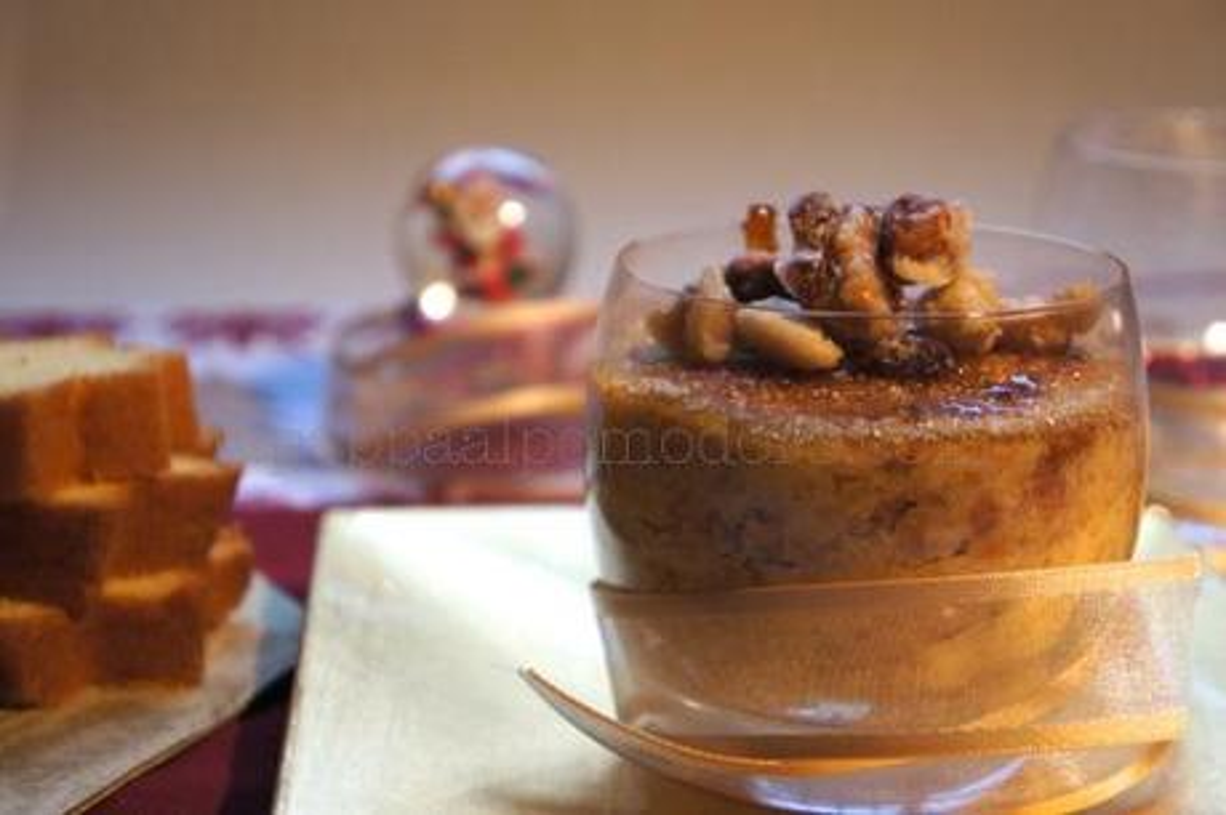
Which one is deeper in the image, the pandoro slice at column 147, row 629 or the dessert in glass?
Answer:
I'd go with the pandoro slice.
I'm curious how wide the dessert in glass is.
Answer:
Close to 0.081 m.
